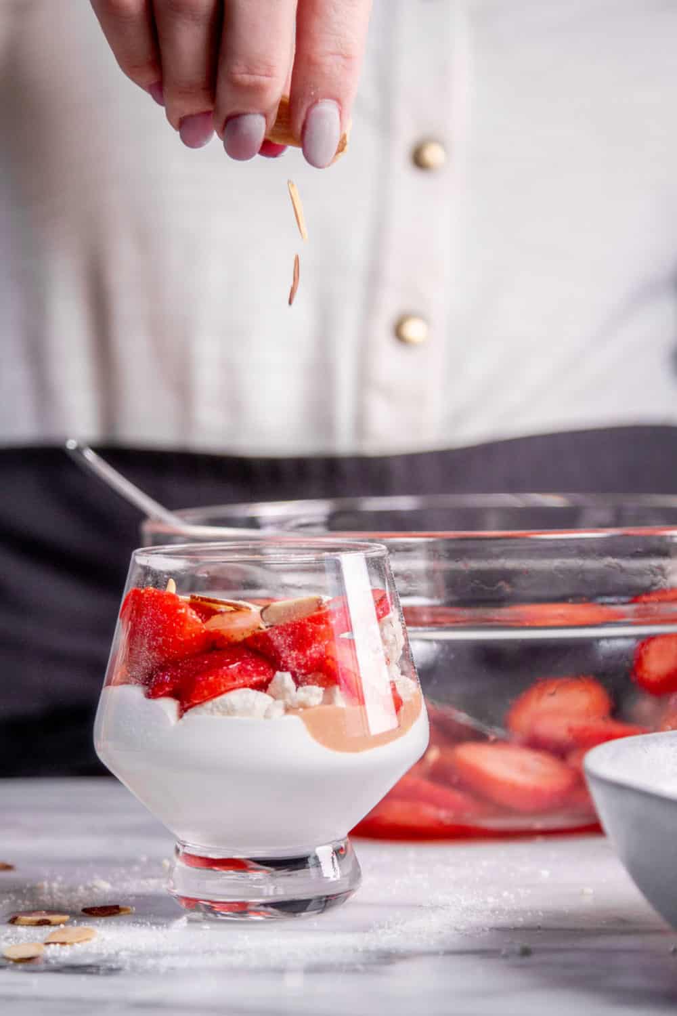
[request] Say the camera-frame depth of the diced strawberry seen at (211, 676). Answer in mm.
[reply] The estimated depth of the diced strawberry seen at (211, 676) from the camera is 455 mm.
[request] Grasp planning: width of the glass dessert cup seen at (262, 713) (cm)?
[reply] To fit around the glass dessert cup seen at (262, 713), the fingers should spread 8.0 cm.
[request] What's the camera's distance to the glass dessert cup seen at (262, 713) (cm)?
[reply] From where the picture was taken, the glass dessert cup seen at (262, 713) is about 45.5 cm away.
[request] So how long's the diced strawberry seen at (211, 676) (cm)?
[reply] Along its longest axis, the diced strawberry seen at (211, 676) measures 3.0 cm.
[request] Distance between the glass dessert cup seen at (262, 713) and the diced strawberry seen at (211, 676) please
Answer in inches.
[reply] The segment joining the glass dessert cup seen at (262, 713) and the diced strawberry seen at (211, 676) has a length of 0.6 in.
